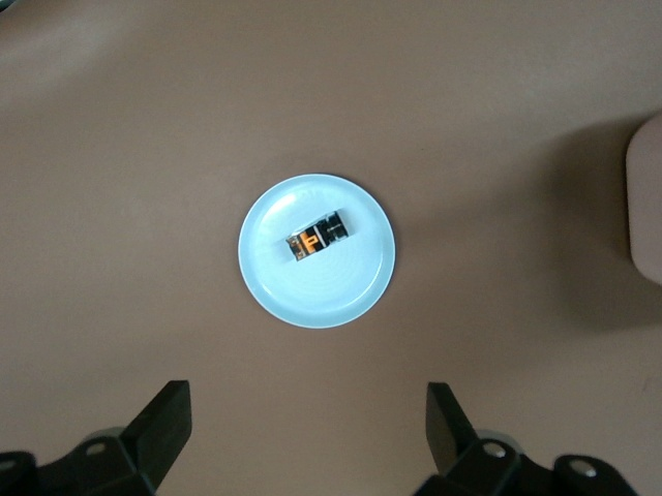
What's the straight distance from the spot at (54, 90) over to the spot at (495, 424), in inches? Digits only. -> 26.9
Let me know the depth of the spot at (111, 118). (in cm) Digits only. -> 46.5
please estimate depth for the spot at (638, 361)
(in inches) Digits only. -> 19.9
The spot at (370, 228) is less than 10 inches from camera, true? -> no
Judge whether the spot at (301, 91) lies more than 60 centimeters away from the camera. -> no
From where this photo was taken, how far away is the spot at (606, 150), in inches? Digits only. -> 18.0
